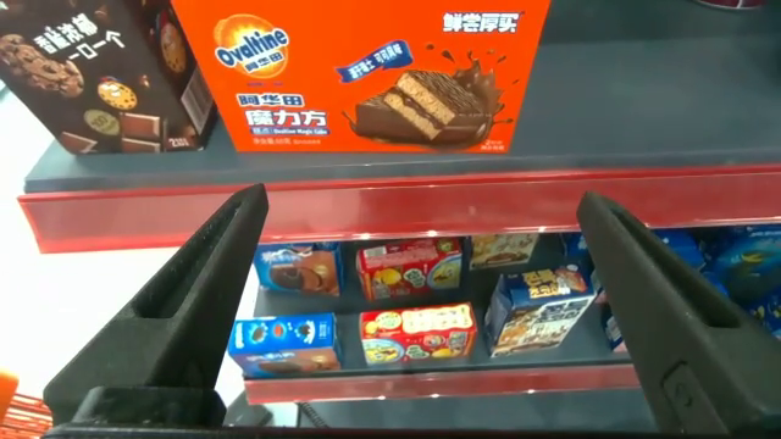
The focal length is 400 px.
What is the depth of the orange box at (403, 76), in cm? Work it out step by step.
Physical span ≈ 15.3 cm
Opposite edges: (205, 76), (527, 76)
Apparent span = 527 - 205 = 322 px
Distance = focal length * physical span / apparent span = 400 * 15.3 / 322 = 19.0 cm
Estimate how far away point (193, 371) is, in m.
0.082
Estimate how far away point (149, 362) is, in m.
0.069
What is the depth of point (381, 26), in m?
0.173
